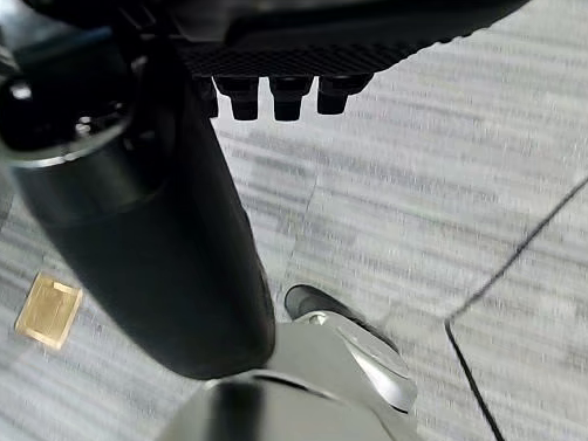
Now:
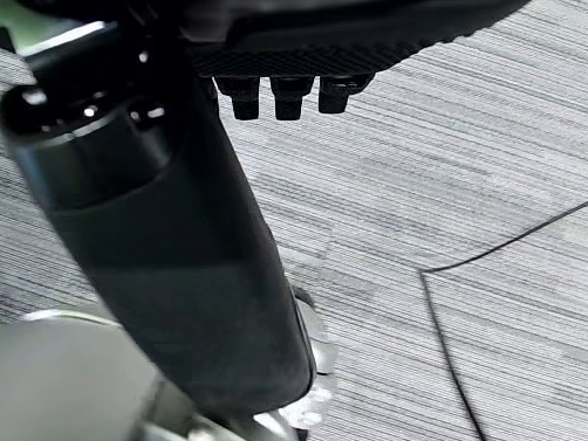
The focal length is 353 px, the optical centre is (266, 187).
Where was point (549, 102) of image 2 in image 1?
[544, 36]
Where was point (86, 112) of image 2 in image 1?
on the gripper
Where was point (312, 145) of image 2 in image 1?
hidden
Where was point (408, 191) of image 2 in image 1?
[388, 131]
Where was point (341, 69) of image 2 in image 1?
on the gripper
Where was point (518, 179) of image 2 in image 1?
[508, 113]
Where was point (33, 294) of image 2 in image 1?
hidden
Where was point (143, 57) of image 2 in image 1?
on the gripper
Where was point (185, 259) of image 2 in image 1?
on the gripper
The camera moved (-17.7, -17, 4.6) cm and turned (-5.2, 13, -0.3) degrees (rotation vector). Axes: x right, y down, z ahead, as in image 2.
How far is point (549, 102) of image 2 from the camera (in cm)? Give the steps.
In image 1: (544, 36)
Lens distortion: small
With the camera's turn undone = (544, 36) rotated by (5.2, -13, 0.3) degrees = (441, 21)
Parallax in x = 441 − 549 = -108 px
Pixels from centre = 441 − 266 = 175 px
Depth = (focal length × move right − pixels from centre × move ahead) ÷ parallax = (353 × (-17.7) − 175 × 4.6) ÷ (-108) = (-6248.1 − 805) ÷ (-108) = -7053.1 ÷ (-108) = 65.3 cm
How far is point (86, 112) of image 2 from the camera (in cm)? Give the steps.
In image 1: it moves with the camera, so can't triangulate
Estimated depth ≈ 4.9 cm
